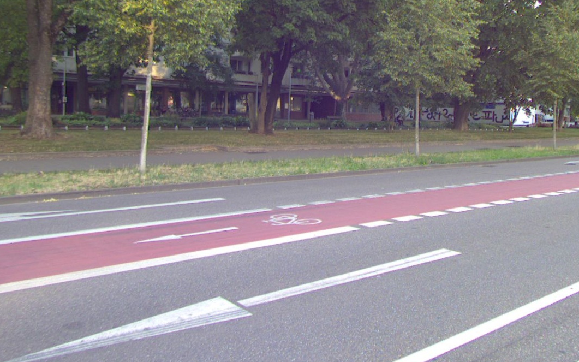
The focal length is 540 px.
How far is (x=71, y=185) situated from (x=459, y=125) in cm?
2708

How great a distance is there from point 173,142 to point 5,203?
10.1 meters

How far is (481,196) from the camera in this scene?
33.9 ft

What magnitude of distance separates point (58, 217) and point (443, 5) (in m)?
14.8

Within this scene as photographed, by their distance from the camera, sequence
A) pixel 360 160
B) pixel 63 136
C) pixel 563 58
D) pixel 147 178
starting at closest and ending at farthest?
pixel 147 178 → pixel 360 160 → pixel 63 136 → pixel 563 58

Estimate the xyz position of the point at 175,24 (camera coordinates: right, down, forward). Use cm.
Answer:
(-241, -321, 1128)

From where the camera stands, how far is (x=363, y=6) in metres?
18.4

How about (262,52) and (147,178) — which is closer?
(147,178)

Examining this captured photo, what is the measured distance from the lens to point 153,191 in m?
10.9

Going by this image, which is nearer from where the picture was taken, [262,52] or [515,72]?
[262,52]

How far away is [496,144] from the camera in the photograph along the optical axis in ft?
88.7

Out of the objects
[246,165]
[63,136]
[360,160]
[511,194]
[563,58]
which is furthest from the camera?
[563,58]

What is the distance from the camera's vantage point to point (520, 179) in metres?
13.6

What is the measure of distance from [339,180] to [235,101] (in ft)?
174

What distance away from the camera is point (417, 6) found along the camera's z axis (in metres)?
17.4

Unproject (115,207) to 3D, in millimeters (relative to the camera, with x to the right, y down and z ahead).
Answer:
(-2838, 407, 8975)

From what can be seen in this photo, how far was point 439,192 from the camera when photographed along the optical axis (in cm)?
1097

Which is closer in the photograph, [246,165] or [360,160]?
[246,165]

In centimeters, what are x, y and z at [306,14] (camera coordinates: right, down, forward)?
(56, -520, 1716)

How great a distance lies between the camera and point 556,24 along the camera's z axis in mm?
24515

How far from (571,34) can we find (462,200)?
19577mm

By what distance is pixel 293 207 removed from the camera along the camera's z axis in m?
8.98

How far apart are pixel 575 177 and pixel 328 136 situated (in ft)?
37.8
